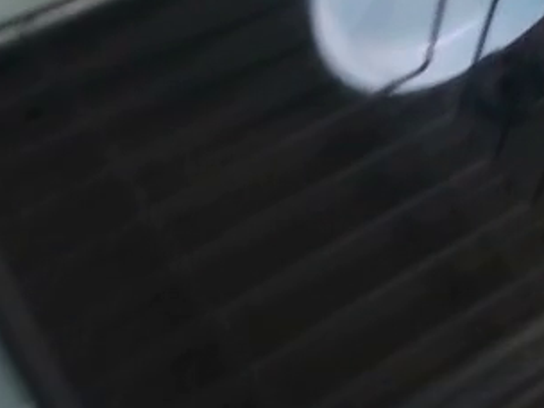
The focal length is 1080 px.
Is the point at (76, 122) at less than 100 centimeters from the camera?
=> yes
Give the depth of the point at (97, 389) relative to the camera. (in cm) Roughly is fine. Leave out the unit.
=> 46
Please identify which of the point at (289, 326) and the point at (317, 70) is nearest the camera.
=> point at (289, 326)
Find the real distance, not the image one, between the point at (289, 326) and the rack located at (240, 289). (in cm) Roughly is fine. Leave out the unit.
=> 3
